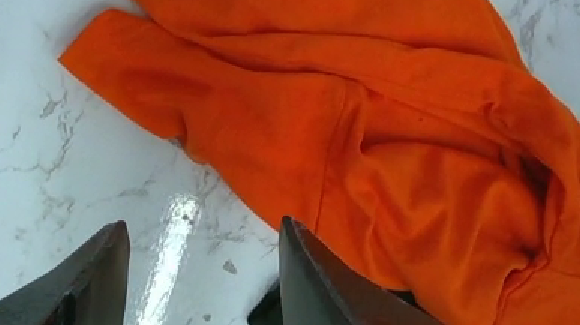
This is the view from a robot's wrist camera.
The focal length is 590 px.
Distance, please: fingertips to the orange cloth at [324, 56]. -> 219 mm.
